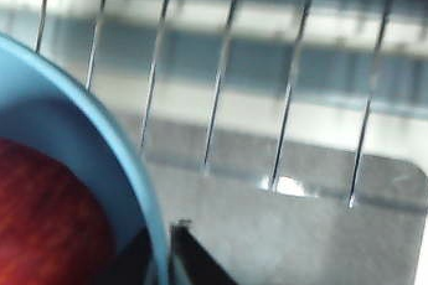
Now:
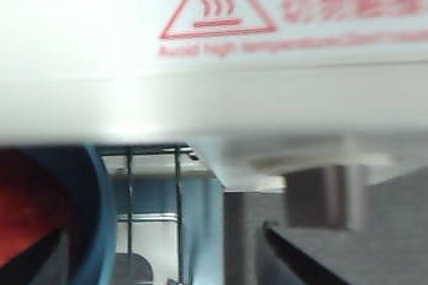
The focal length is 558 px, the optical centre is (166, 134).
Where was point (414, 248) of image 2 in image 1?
out of view
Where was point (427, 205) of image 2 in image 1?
out of view
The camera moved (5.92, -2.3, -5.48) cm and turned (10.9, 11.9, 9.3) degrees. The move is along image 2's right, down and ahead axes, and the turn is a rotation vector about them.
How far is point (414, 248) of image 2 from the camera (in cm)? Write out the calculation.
Same point in image 1: out of view, so can't triangulate
Depth by eye: about 29.0 cm
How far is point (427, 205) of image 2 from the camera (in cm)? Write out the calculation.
Same point in image 1: out of view, so can't triangulate
Depth by eye: about 29.2 cm
